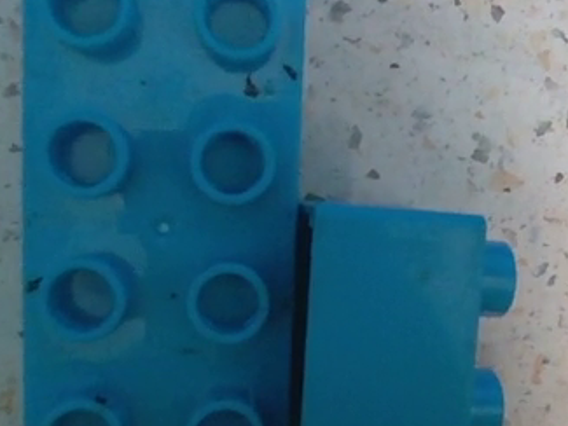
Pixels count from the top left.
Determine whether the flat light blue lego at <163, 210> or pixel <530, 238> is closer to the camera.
The flat light blue lego at <163, 210>

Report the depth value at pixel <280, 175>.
Roughly 0.083 m

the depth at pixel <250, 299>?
Roughly 0.081 m

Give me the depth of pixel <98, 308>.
Roughly 0.082 m

